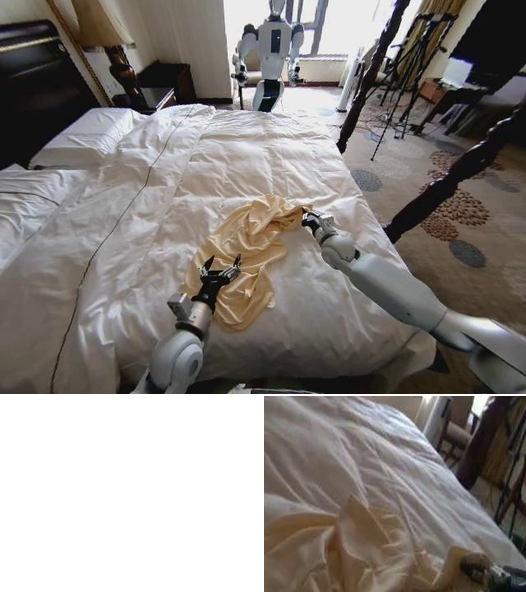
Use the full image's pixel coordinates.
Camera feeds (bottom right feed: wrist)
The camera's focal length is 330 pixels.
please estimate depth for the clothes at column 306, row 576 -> 36.8 cm
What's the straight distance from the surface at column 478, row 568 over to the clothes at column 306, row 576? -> 26.9 cm
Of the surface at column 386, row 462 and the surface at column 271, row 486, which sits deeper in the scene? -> the surface at column 386, row 462
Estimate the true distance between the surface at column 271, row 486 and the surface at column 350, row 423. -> 60.7 cm
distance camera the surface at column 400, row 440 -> 133.8 cm
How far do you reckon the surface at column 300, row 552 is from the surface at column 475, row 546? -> 53.5 cm
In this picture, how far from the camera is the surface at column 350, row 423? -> 116.8 cm
